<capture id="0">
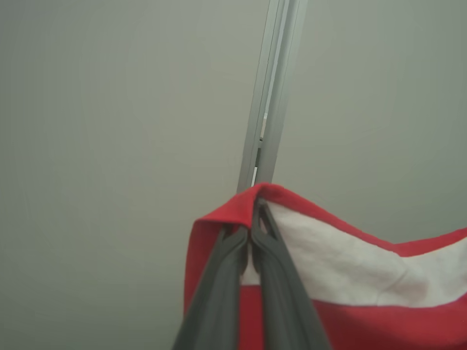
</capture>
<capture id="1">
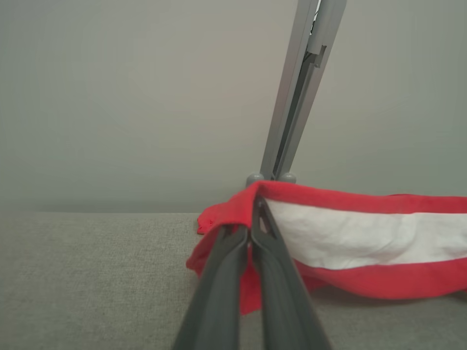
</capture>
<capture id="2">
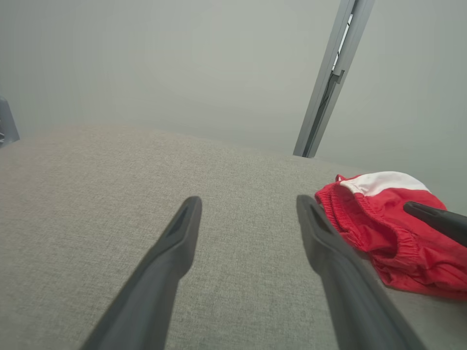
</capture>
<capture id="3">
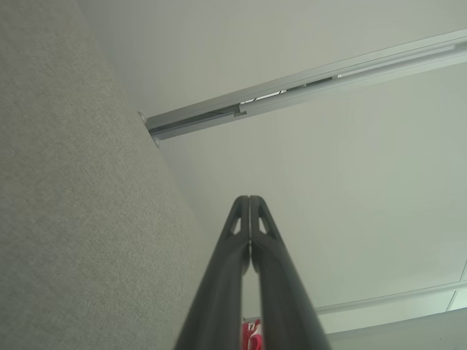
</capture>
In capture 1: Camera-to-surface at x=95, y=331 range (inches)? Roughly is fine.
6 inches.
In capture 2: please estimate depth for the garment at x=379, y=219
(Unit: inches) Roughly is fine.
9 inches.
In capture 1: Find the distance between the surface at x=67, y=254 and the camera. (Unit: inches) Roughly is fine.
8 inches.
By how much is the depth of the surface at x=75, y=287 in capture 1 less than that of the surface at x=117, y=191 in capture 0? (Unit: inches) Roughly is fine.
11 inches.
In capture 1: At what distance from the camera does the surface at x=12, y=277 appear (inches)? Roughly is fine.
7 inches.
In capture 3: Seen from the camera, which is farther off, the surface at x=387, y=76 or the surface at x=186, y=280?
The surface at x=387, y=76.
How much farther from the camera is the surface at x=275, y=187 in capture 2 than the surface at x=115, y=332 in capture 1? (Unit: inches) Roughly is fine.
6 inches.
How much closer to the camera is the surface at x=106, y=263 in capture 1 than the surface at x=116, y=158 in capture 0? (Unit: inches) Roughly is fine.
10 inches.
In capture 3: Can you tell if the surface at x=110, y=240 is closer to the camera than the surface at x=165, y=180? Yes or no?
Yes.
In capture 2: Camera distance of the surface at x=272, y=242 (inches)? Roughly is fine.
9 inches.
